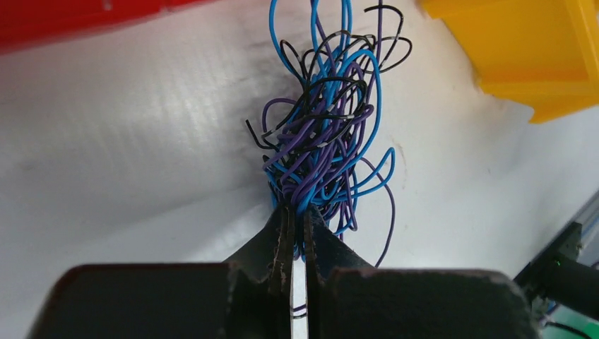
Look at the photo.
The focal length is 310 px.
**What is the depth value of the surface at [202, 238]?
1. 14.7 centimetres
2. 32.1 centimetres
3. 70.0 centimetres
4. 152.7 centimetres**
1

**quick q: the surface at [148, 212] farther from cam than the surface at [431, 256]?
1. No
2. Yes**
1

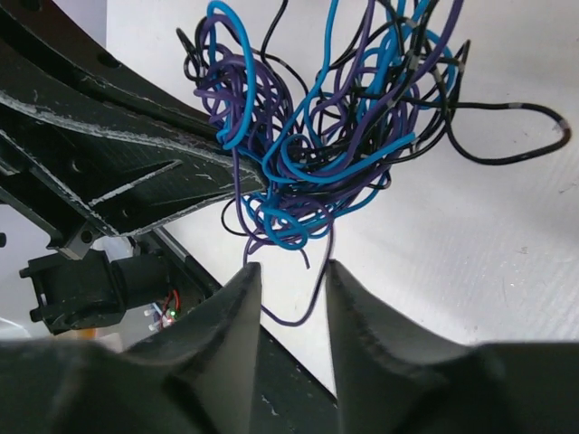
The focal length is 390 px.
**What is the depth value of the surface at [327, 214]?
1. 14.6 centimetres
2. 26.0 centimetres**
1

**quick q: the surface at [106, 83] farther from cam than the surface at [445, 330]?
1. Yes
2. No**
2

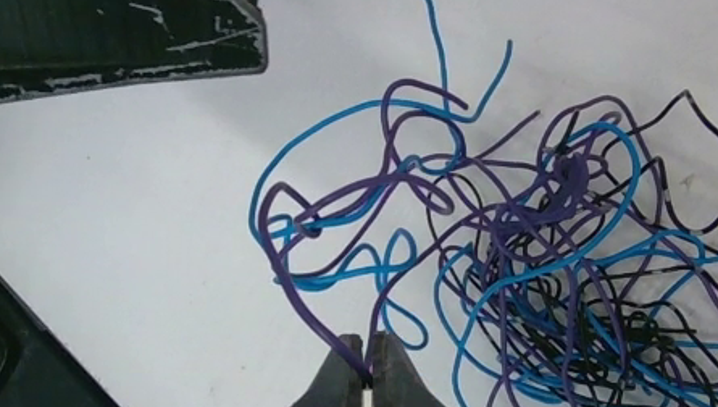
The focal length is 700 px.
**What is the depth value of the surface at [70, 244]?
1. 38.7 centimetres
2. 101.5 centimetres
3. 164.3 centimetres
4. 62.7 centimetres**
1

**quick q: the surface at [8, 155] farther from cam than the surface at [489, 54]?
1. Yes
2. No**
1

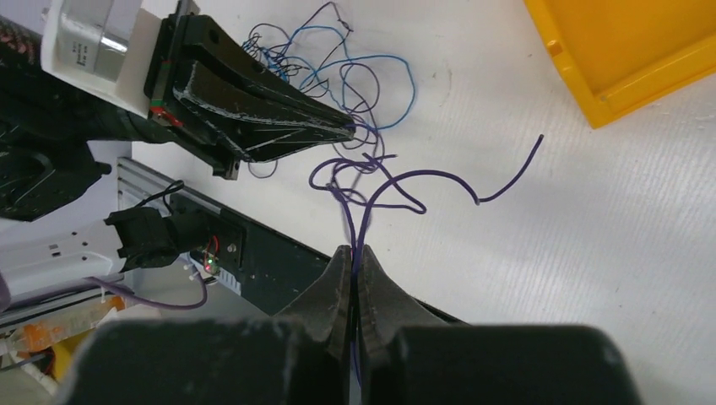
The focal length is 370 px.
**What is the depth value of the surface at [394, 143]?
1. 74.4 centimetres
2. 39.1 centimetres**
2

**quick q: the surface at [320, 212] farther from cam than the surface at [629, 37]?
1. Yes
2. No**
1

